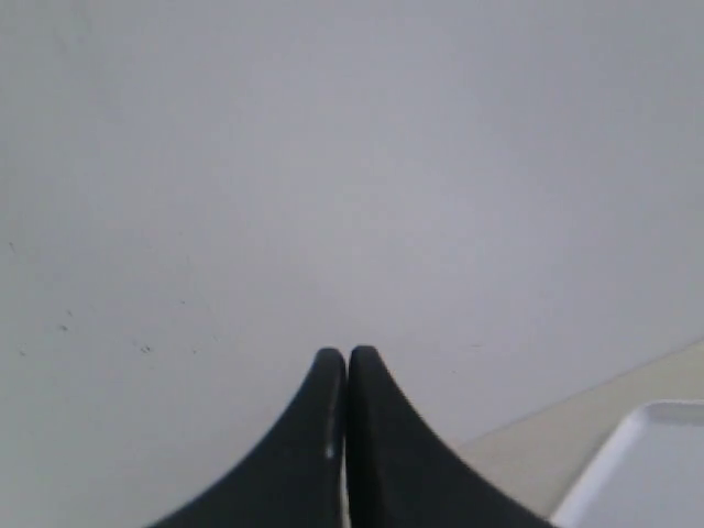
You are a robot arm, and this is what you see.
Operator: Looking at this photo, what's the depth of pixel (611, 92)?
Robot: 22.9 in
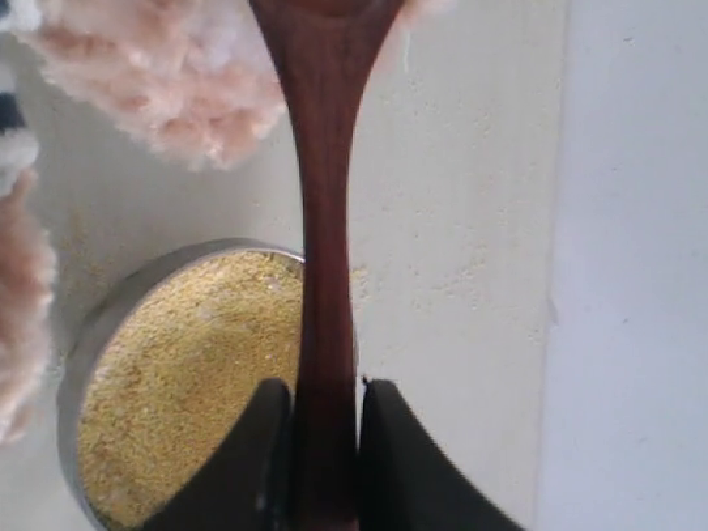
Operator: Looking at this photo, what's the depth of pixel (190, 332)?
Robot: 11.1 in
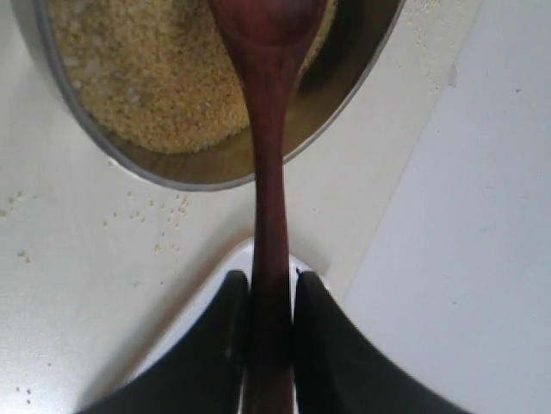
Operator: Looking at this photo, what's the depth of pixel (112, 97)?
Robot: 4.8 in
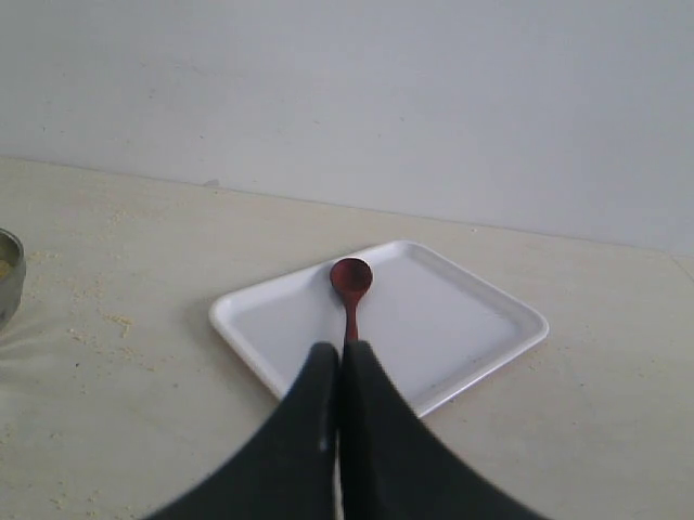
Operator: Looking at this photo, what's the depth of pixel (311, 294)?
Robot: 20.0 in
